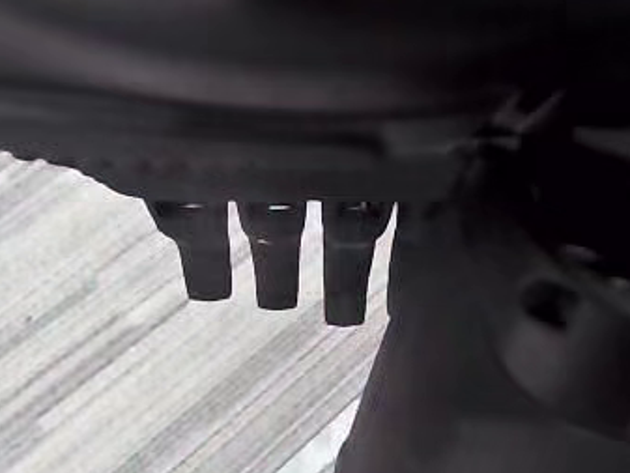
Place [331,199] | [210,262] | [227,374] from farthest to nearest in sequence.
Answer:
[227,374], [210,262], [331,199]

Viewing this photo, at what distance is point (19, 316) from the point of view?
2.166 feet

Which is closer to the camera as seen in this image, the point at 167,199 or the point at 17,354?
the point at 167,199

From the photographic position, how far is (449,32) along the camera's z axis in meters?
0.055

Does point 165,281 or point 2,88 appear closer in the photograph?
point 2,88

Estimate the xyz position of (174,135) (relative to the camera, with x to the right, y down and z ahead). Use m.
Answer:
(-0.016, -0.011, 0.068)

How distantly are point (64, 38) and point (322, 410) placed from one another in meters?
0.555

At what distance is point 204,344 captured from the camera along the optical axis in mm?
622

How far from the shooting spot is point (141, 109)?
6.5 centimetres

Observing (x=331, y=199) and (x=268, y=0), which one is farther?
(x=331, y=199)

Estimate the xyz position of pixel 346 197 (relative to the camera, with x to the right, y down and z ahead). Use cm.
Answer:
(0.4, -0.5, 7.6)

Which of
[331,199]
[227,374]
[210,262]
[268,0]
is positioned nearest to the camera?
[268,0]

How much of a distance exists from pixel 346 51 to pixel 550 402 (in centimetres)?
4.6

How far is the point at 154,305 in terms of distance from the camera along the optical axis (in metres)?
0.653

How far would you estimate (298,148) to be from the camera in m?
0.068

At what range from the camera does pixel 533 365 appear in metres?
0.064

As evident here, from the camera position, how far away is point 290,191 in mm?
78

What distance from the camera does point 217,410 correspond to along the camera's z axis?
58.1 cm

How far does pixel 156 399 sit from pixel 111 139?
1.882ft

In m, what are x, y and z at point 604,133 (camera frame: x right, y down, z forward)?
(0.031, -0.011, 0.062)

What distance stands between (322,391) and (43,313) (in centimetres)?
34.2

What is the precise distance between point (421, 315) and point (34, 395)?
0.639m
